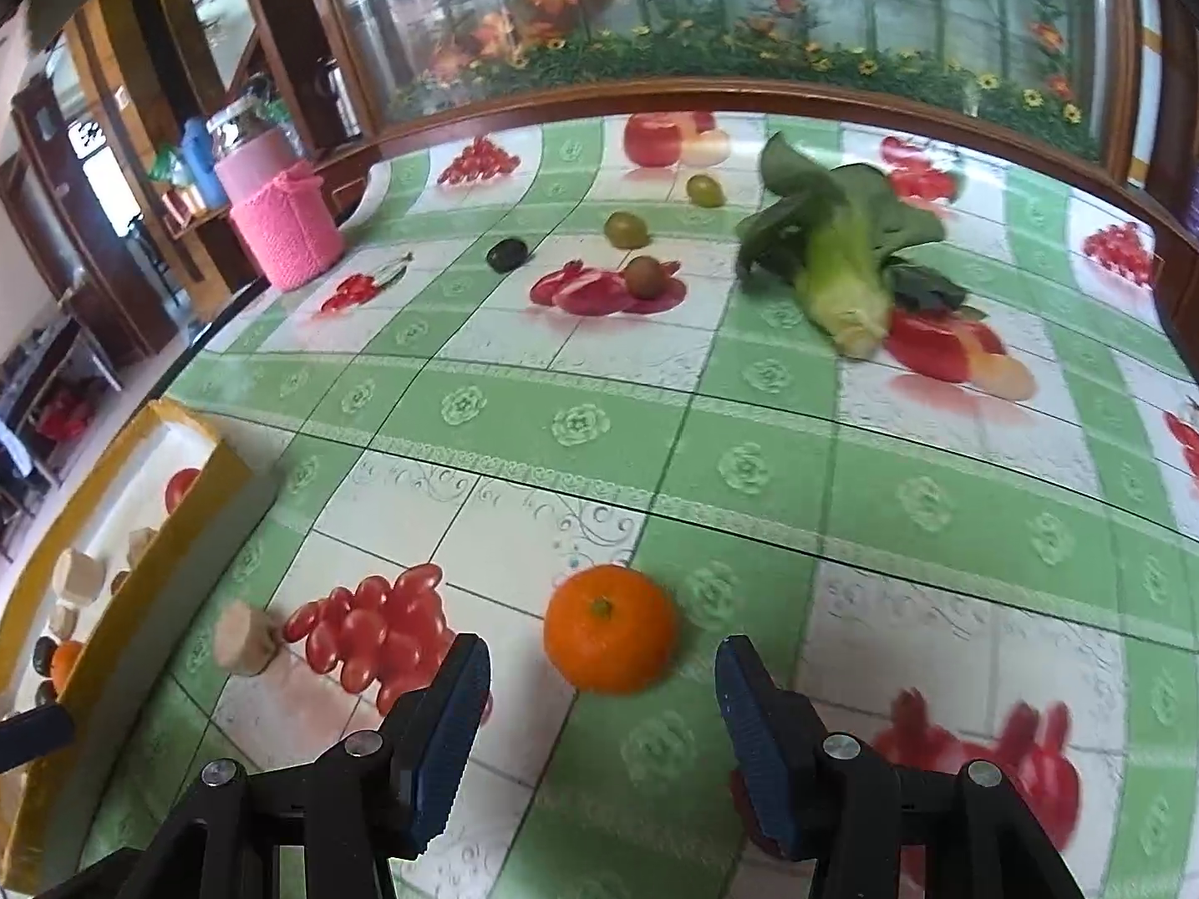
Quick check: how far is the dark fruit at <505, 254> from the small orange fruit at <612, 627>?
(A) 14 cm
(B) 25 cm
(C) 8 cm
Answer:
(B)
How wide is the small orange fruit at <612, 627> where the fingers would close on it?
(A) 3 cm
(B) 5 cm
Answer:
(A)
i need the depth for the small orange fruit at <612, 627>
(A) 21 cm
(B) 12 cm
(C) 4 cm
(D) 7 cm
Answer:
(B)
